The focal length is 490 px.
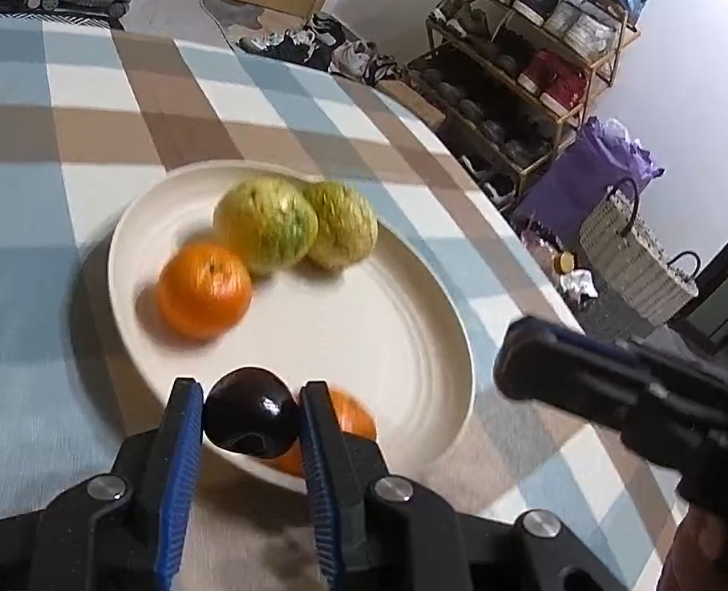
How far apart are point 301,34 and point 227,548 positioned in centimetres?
229.8

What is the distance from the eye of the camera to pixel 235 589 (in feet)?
0.583

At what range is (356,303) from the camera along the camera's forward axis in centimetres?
33.1

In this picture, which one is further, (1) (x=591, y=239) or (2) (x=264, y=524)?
(1) (x=591, y=239)

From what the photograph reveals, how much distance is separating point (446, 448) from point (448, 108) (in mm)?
1864

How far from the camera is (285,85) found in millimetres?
523

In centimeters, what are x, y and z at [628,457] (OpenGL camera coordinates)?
(27.5, -16.2, -42.9)

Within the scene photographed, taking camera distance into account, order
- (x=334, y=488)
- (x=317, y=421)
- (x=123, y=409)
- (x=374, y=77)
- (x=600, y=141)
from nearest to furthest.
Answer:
(x=334, y=488), (x=317, y=421), (x=123, y=409), (x=600, y=141), (x=374, y=77)

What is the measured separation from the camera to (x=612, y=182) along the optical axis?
4.773ft

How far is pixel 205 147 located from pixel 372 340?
0.654 feet

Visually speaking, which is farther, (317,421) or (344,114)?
(344,114)

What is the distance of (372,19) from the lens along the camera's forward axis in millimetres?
2518

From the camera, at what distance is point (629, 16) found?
1.416 meters

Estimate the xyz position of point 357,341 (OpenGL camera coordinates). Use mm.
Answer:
(-3, -29, -309)

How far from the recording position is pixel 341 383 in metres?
0.281

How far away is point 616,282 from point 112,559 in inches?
54.58

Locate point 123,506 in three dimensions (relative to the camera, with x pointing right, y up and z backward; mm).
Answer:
(-38, -36, -69)

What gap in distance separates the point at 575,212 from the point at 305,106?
1302 millimetres

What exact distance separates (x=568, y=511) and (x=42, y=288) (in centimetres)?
38.2

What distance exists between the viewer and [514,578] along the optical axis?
6.9 centimetres

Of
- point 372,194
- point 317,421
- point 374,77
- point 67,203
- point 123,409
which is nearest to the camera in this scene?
point 317,421

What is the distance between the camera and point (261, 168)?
12.74 inches

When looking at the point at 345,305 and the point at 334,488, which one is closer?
the point at 334,488
